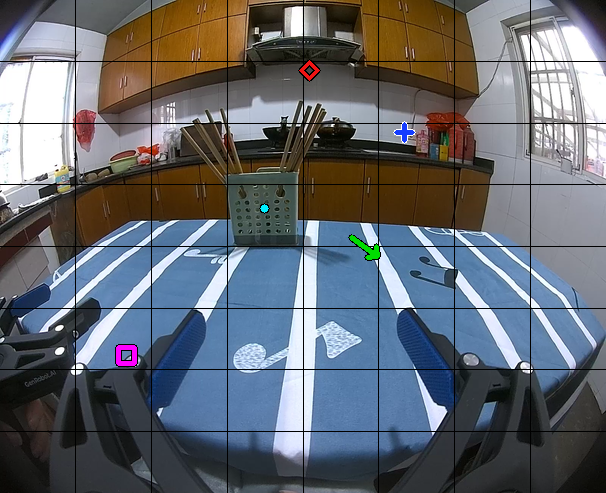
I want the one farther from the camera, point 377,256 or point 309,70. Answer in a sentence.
Point 309,70 lies farther out.
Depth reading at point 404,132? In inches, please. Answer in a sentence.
That's 72.2 in.
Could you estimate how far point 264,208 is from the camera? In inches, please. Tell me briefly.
16.4 in or so.
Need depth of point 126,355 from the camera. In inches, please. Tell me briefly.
7.4 in from the camera.
